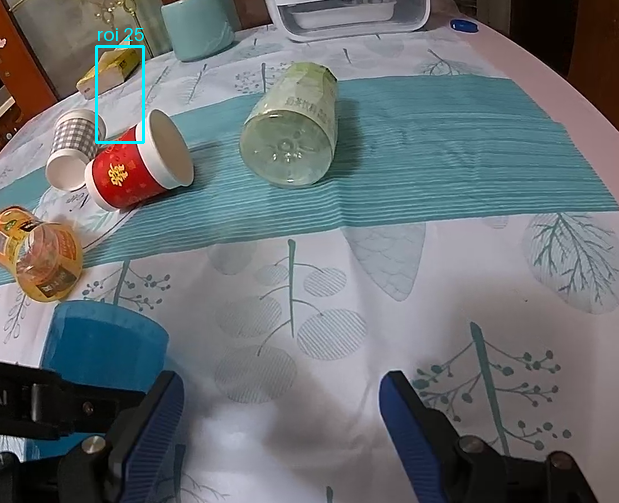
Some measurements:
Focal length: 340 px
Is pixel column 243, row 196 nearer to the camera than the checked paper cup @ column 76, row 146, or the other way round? Pixel column 243, row 196.
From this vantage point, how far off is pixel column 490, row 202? Around 21.5 cm.
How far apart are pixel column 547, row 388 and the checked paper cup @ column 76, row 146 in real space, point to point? Around 44.4 cm.
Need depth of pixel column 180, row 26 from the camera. Around 45.8 cm.
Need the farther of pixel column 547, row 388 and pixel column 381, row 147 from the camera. Pixel column 381, row 147.
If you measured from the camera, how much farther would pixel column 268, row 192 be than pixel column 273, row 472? Around 11.8 cm.
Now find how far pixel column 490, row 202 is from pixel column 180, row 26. Around 54.2 cm.
